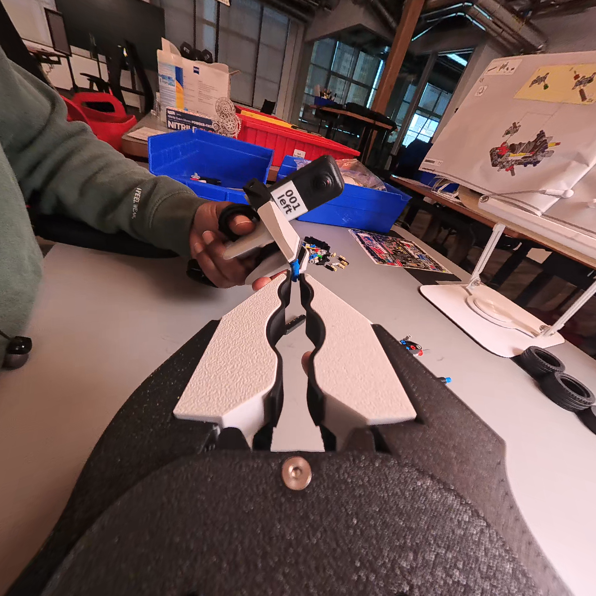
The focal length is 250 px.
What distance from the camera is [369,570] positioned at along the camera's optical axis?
38mm

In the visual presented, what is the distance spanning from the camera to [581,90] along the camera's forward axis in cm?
32.7

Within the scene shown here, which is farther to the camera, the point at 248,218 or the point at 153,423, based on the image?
the point at 248,218

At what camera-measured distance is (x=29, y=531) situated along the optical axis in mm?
125

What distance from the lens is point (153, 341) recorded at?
0.756ft

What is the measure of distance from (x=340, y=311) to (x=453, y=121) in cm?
55.8

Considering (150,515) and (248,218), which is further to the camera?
(248,218)

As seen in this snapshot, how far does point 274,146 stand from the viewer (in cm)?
78.8

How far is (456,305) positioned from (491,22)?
514.8 cm

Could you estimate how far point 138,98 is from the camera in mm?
3910

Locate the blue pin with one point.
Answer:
(294, 269)

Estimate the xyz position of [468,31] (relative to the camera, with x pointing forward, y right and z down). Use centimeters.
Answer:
(377.5, 257.5, -402.3)

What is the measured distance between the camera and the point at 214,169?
27.09 inches

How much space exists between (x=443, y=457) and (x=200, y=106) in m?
1.360

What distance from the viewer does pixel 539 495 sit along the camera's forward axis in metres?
0.204

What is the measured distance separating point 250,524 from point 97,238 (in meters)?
0.379

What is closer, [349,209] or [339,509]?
[339,509]

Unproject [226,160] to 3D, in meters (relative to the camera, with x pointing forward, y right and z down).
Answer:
(0.680, -0.195, -0.373)
